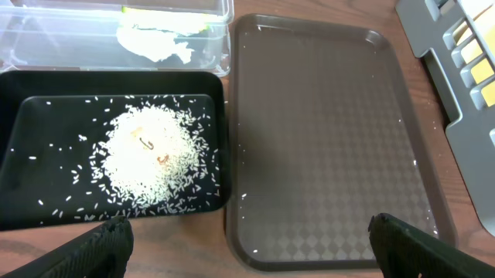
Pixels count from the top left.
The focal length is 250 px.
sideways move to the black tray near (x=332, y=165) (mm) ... right 117
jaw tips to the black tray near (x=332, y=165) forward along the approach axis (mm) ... 231
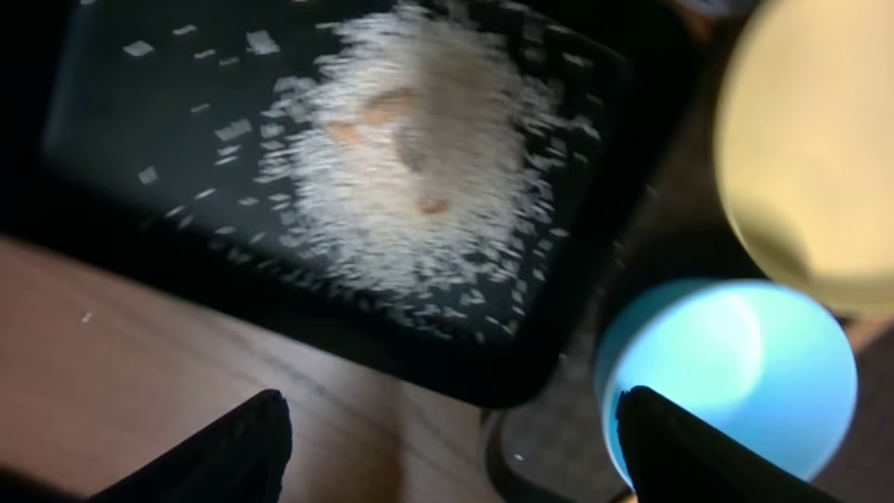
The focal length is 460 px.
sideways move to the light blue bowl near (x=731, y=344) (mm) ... right 158
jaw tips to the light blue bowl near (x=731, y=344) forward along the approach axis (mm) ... 134
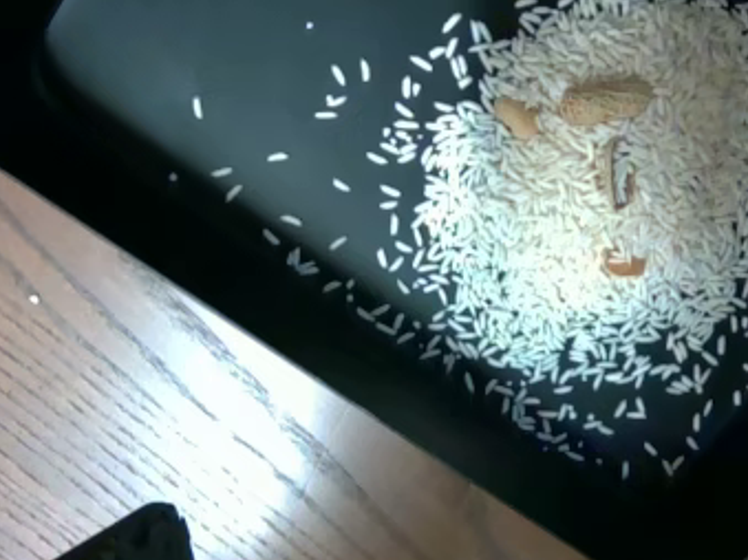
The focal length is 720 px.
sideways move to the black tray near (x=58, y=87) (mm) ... left 124
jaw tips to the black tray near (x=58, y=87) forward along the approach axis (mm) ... 147
